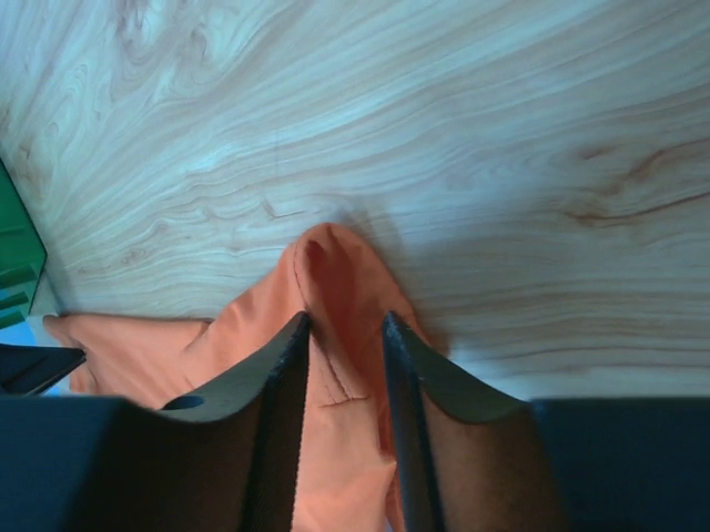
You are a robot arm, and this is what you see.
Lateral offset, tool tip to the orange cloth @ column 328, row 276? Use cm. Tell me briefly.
That's 0.6 centimeters to the left.

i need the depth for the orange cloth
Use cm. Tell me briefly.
It's 14.9 centimeters away.

